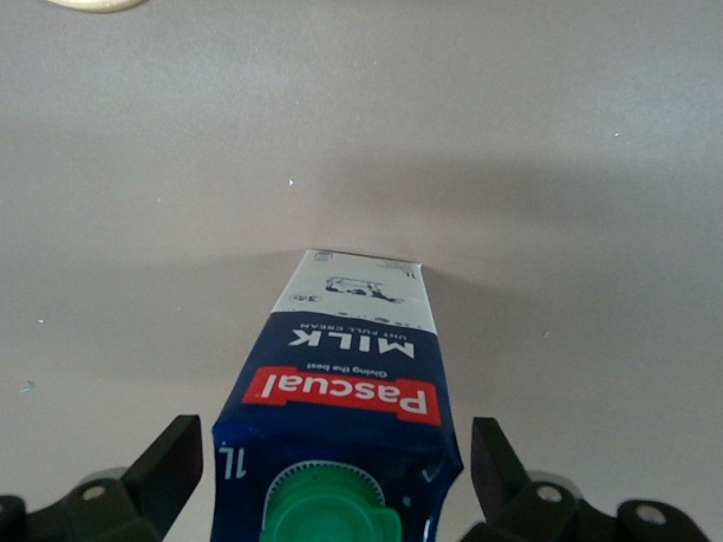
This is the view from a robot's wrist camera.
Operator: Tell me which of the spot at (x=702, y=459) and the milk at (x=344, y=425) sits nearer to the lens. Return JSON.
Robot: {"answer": "milk at (x=344, y=425)"}
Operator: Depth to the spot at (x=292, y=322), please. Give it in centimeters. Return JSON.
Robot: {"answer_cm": 18.7}
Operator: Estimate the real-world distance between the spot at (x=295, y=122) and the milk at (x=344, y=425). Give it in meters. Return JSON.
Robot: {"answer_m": 0.206}
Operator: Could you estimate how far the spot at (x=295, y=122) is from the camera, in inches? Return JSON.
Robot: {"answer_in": 10.9}
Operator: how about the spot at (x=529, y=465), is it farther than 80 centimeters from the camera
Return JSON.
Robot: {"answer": false}
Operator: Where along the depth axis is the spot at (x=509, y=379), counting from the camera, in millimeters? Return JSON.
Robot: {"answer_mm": 327}
